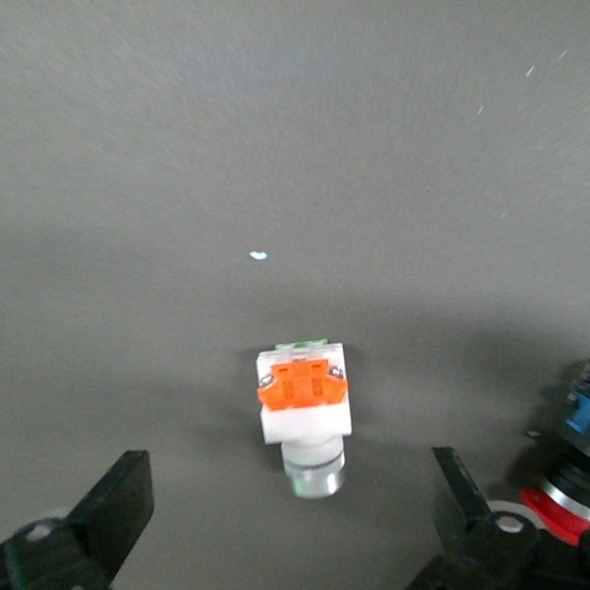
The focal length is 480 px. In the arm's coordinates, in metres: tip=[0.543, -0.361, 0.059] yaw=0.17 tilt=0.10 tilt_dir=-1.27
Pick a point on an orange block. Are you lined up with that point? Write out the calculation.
Orange block: at (305, 411)
Where the gripper would land: (296, 432)
Offset right in the picture ≈ 0.004 m
Offset up in the picture ≈ 0.010 m
Picture right, in the arm's axes = (cos(yaw), sin(yaw)) = (cos(0.17), sin(0.17)) = (0.986, 0.169)
Picture up, in the arm's axes = (-sin(yaw), cos(yaw)) = (-0.169, 0.986)
Move = offset right × picture right + offset up × picture up = 0.004 × (0.986, 0.169) + 0.010 × (-0.169, 0.986) = (0.002, 0.011) m
Goal = tip + move = (0.543, -0.361) + (0.002, 0.011) = (0.545, -0.350) m
Distance to move = √(0.002² + 0.011²) = 0.011 m
Lined up (within 0.02 m)? 0.011 < 0.02, so yes
